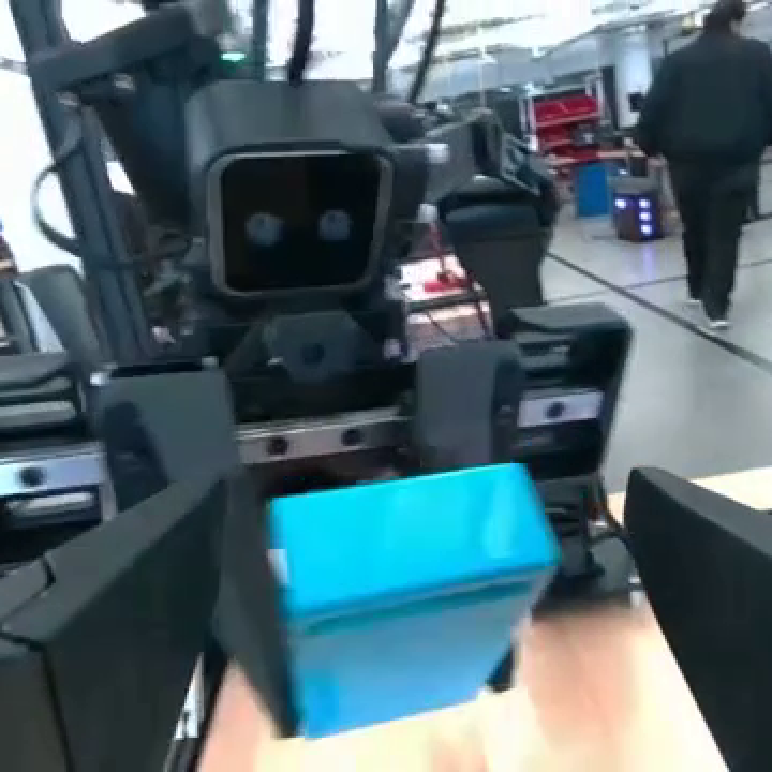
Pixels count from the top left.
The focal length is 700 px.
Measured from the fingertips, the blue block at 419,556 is 0.020m away.
